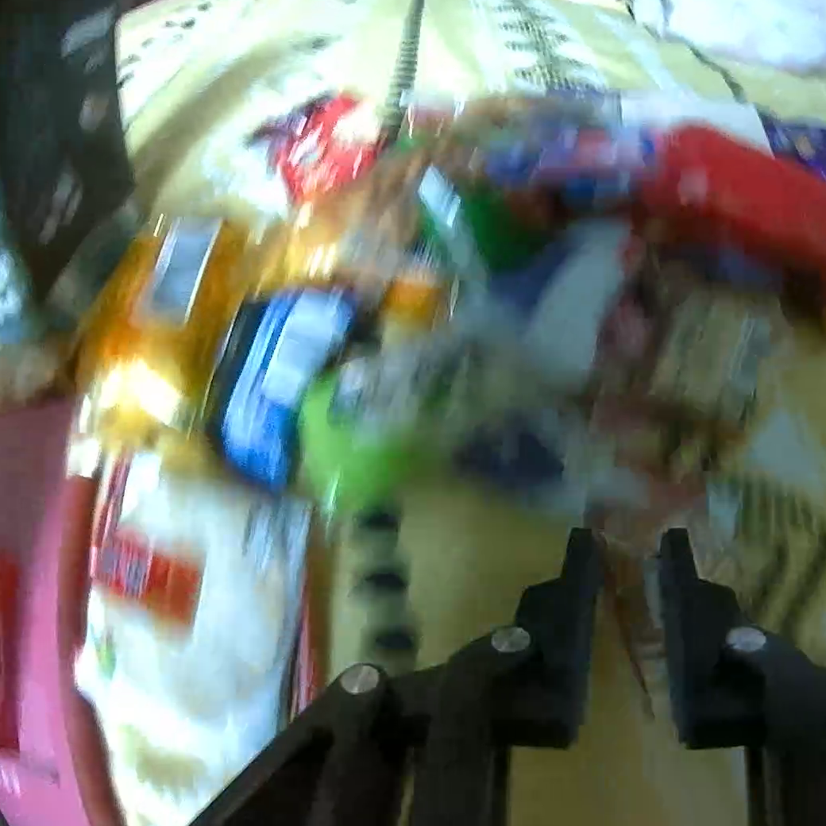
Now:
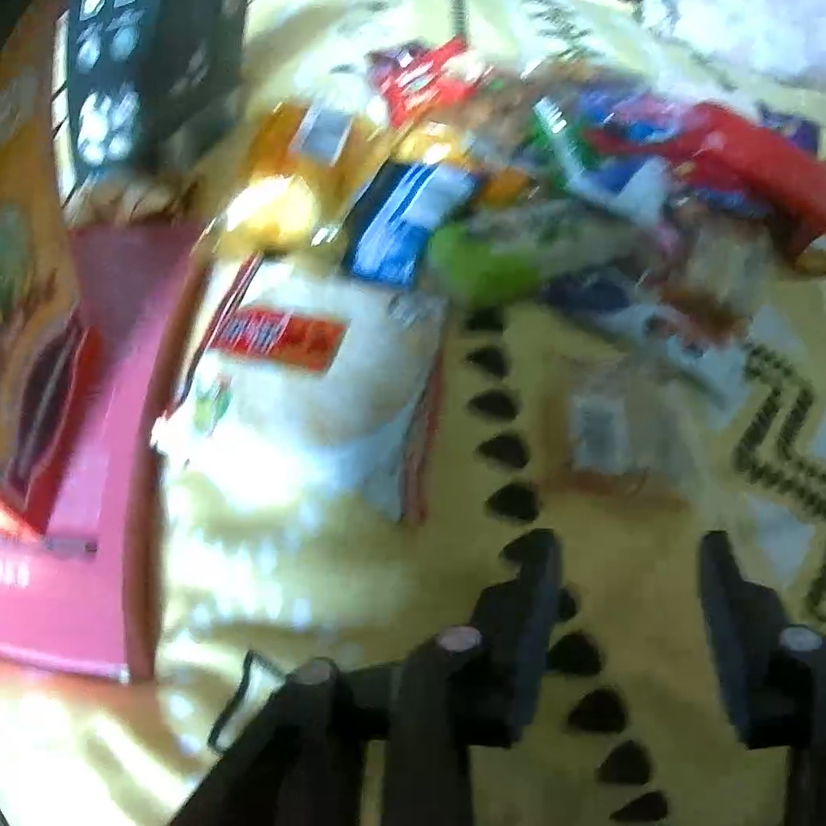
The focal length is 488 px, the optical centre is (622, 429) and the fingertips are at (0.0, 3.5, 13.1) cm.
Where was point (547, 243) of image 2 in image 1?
[436, 406]
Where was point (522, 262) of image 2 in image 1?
[407, 435]
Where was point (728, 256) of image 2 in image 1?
[721, 341]
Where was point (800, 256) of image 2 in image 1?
out of view
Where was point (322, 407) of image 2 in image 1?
[189, 678]
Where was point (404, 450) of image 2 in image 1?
[283, 718]
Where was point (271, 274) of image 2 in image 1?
[144, 473]
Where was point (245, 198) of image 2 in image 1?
[99, 380]
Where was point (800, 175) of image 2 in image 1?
[814, 218]
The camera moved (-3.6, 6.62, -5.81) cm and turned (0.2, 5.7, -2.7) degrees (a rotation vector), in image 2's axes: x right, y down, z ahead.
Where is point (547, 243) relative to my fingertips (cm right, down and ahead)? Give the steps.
Match in image 1: (436, 406)
Lens distortion: small
Without the rotation = (436, 406) rotated by (-0.2, -5.7, 2.7) degrees = (379, 396)
Parallax in x = 379 - 547 = -168 px
Pixels from centre = 379 - 622 = -243 px
Depth = (focal length * move right - pixels from centre * move ahead) / parallax = (488 * (-3.6) - (-243) * (-5.81)) / (-168) = (-1756.8 - 1411.83) / (-168) = -3168.63 / (-168) = 18.9 cm
Right of the camera: about -3.1 cm
Down from the camera: about -7.7 cm
Offset = (right, down, depth) - fingertips = (-3.1, -7.7, 18.9) - (0.0, 3.5, 13.1) = (-3.1, -11.2, 5.8) cm
Between the fingers? no
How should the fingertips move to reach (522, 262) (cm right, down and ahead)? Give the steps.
Match in image 1: (407, 435)
Lens distortion: small
Without the rotation = (407, 435) rotated by (-0.2, -5.7, 2.7) degrees = (346, 425)
Parallax in x = 346 - 522 = -176 px
Pixels from centre = 346 - 622 = -276 px
Depth = (focal length * move right - pixels from centre * move ahead) / parallax = (488 * (-3.6) - (-276) * (-5.81)) / (-176) = (-1756.8 - 1603.56) / (-176) = -3360.36 / (-176) = 19.1 cm
Right of the camera: about -4.1 cm
Down from the camera: about -6.9 cm
Offset = (right, down, depth) - fingertips = (-4.1, -6.9, 19.1) - (0.0, 3.5, 13.1) = (-4.1, -10.4, 6.0) cm
Between the fingers? no
